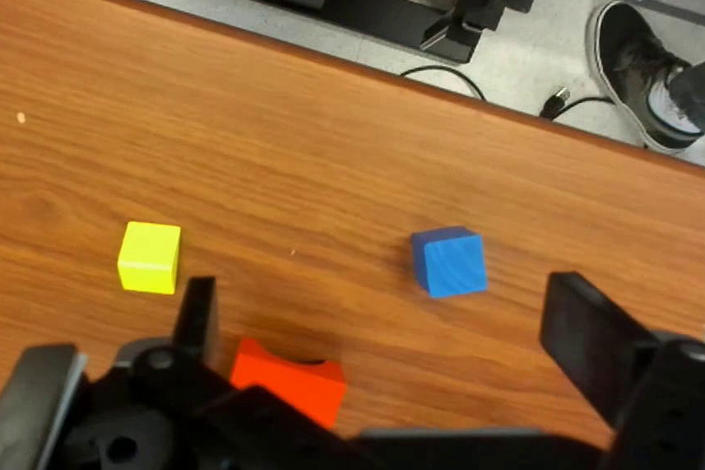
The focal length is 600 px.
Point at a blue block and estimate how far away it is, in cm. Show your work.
Pixel: (447, 248)
Endpoints: (444, 228), (454, 294)
Apparent size = √((454 - 444)² + (294 - 228)²) = 67 px
True size ≈ 3.5 cm
Distance from the camera = focal length × true size / apparent size = 600 × 3.5 / 67 = 31.3 cm
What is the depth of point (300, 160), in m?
0.33
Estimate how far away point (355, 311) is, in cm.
34.5
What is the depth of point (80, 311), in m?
0.35
